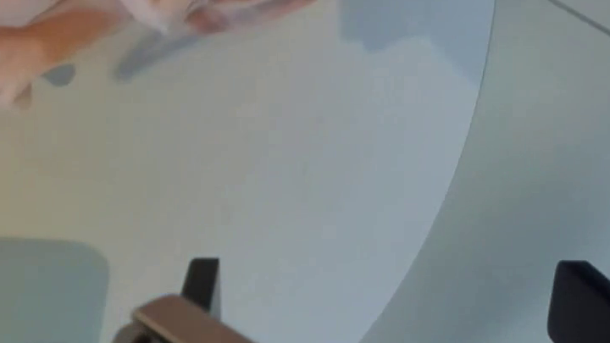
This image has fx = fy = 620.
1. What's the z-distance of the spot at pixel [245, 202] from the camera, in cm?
42.6
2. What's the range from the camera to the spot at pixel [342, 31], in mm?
373
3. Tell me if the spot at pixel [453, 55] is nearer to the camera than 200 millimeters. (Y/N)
N
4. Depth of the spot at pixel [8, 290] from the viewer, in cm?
40.6
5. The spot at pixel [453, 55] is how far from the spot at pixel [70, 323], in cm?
32.4
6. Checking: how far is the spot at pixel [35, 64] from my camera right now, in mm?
283
